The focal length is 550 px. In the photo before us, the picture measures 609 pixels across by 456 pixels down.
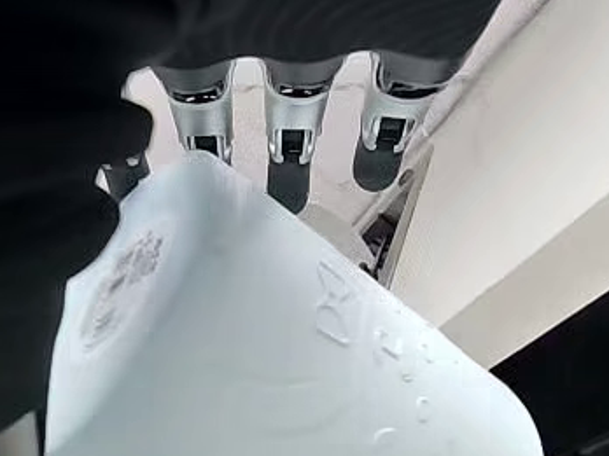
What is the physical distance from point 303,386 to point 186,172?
57mm

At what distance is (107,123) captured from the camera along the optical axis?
0.06 meters

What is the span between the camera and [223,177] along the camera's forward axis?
5.05 inches

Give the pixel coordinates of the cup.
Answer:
(284, 386)

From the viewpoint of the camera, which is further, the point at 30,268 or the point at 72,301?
the point at 72,301

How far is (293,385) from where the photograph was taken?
0.375 ft

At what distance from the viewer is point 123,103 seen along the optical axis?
0.210 feet

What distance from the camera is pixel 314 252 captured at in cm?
13.0

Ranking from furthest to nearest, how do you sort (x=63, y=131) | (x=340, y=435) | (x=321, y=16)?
(x=340, y=435), (x=321, y=16), (x=63, y=131)

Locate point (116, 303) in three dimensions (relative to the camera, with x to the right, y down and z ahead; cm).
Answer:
(-4.1, 1.7, 11.6)

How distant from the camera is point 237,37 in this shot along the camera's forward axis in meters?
0.09

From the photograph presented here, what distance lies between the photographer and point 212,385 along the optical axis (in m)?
0.11

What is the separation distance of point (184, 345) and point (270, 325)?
0.062 feet

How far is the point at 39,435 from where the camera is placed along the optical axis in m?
0.07

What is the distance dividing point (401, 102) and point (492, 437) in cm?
8.8

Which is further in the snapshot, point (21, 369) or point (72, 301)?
point (72, 301)

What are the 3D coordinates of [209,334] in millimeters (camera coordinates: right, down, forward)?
(-19, 22, 109)

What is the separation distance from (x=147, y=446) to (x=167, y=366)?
0.70 inches
